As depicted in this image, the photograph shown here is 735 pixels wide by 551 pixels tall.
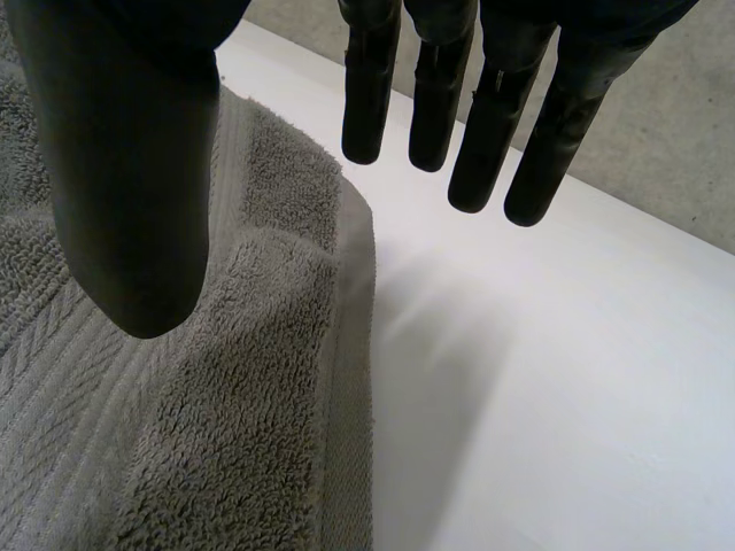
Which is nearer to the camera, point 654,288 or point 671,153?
point 654,288

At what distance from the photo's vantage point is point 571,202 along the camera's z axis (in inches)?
20.08

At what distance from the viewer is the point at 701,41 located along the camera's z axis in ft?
1.61

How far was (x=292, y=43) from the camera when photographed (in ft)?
2.38

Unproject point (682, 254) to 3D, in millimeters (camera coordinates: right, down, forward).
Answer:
(350, -19, 491)

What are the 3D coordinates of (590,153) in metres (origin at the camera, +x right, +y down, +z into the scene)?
(0.294, -0.154, 0.583)

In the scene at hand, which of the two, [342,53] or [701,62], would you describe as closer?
[701,62]

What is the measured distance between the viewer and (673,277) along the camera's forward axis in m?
0.43

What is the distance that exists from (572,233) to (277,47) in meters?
0.50

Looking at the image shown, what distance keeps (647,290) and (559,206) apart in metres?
0.14

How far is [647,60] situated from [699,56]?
0.05 m

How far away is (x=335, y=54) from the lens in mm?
707

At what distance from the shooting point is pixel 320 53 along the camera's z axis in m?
0.72

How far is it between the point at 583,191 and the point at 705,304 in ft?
0.68

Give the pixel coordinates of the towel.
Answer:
(207, 402)

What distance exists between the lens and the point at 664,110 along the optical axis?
528 millimetres

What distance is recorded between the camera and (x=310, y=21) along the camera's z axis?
2.330 ft

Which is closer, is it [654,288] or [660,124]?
[654,288]
